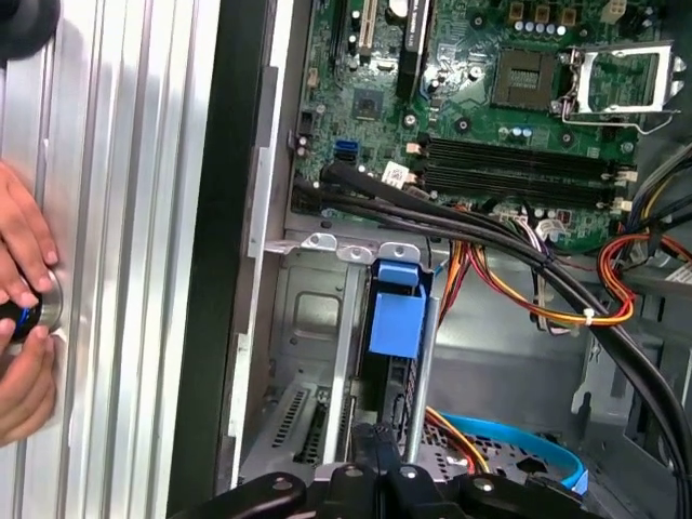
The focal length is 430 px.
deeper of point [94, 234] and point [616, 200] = point [94, 234]
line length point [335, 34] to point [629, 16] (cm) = 20.8
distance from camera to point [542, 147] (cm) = 30.9
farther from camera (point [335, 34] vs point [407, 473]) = point [335, 34]
